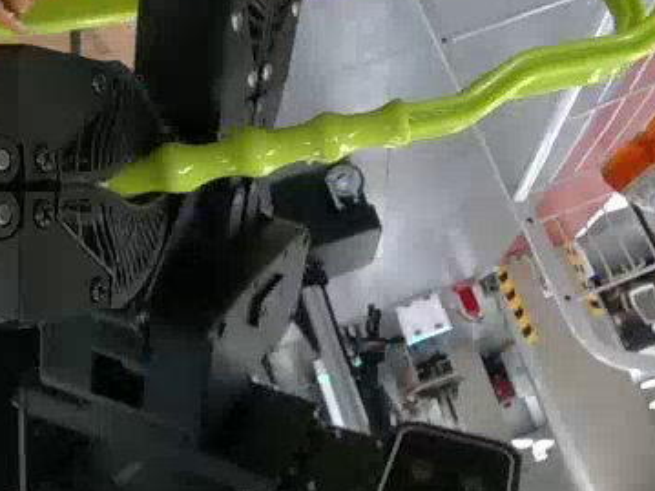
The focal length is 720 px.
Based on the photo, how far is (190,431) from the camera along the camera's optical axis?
0.220 metres

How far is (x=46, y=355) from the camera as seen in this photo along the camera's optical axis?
225mm

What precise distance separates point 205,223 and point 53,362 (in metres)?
0.059

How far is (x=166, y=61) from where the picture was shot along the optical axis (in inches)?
7.02

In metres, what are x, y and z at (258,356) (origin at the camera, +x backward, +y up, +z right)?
(-0.251, -0.037, -0.023)

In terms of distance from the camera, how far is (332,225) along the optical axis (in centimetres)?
265.3

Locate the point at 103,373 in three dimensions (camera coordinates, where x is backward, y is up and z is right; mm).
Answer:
(-224, -37, -65)

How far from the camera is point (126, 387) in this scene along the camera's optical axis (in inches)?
8.90

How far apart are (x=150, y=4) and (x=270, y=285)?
10.0cm

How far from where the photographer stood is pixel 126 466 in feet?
0.955

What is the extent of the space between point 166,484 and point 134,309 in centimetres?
11.1

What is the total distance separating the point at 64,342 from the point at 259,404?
0.077 meters

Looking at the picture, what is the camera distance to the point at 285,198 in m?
2.706

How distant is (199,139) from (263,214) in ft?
0.203

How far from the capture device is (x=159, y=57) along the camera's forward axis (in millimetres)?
178

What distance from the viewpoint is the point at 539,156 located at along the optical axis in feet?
1.681

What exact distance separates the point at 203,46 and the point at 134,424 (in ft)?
0.436

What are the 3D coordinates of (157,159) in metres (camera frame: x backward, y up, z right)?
(-0.176, 0.021, -0.040)
